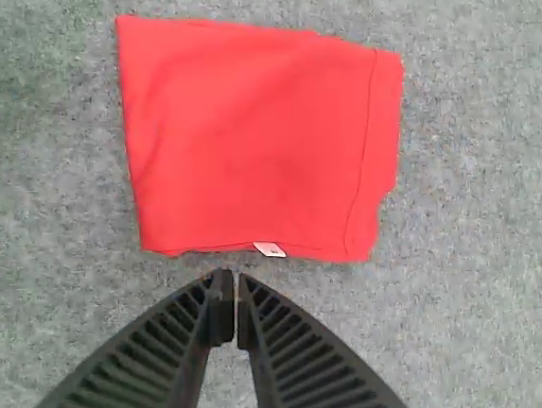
Distance of the surface at (268, 363) from camera < 2 inches?

No

Work out how far the surface at (482, 336) is from the camera's viewpoint. I need it in inches. Leave out the unit.

14.8

Distance between the surface at (159, 10) and the surface at (1, 129) please
I need it in inches. Leave out the unit.

4.8

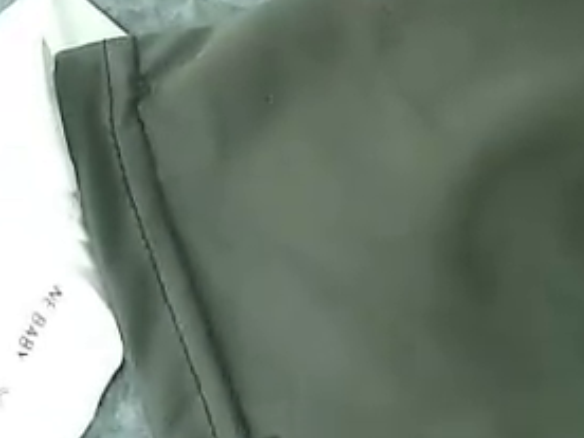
Distance of the surface at (26, 329) from camera < 4 inches?

No

Work out how far the surface at (388, 265) is from the camera's viewpoint. I need it in inches. Leave out the unit.

8.3

Distance between the surface at (125, 130) and the surface at (119, 121) please
I need it in inches. Leave out the unit.

0.1

